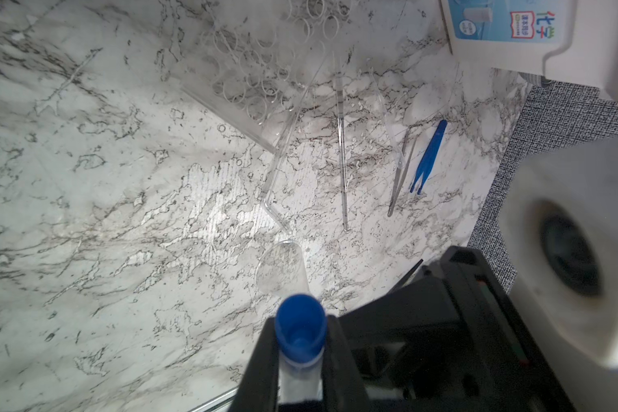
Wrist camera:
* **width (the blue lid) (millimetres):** 16
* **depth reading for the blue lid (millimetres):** 83
